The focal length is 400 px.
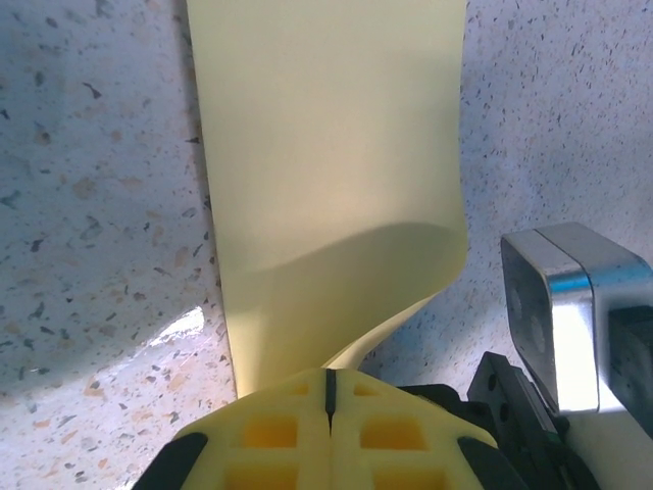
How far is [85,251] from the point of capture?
8.4 centimetres

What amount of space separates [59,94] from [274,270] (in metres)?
0.07

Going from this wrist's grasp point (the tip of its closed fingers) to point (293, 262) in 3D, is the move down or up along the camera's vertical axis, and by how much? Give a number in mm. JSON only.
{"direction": "up", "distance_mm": 29}

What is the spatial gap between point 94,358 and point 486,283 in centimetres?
18.1

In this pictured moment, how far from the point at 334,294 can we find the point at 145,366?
0.06m

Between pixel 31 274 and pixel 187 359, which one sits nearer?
pixel 31 274

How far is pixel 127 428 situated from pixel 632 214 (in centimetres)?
41.6

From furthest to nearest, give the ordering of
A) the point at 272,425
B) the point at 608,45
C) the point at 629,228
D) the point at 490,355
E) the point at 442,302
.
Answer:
the point at 629,228
the point at 608,45
the point at 442,302
the point at 490,355
the point at 272,425

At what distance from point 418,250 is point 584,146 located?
0.511 feet

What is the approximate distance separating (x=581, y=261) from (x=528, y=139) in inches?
4.54

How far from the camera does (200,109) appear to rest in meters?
0.09

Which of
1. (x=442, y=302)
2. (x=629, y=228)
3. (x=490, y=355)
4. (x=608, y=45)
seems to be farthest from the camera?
(x=629, y=228)

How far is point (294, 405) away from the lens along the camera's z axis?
2.85 inches

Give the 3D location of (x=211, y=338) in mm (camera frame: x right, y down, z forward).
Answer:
(-32, 26, 110)

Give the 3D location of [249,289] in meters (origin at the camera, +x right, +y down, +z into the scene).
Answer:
(-0.022, 0.013, 0.113)

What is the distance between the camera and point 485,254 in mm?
197

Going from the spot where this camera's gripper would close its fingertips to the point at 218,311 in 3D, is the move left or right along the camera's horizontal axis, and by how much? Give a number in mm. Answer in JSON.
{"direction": "left", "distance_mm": 31}

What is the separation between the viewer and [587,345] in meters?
0.09

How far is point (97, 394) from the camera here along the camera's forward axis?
0.10 m

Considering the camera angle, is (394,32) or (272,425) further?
(394,32)

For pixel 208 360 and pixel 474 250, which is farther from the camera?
pixel 474 250

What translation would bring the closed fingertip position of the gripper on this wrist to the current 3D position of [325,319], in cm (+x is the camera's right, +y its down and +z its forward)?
(-0.1, -0.9, 4.2)

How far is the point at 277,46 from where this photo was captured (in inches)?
3.81

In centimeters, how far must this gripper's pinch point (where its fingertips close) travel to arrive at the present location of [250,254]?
4.2

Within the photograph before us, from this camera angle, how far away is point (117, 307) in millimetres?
92

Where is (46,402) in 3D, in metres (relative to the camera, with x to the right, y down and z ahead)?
(-0.063, 0.035, 0.088)

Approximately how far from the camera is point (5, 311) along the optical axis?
7.8 cm
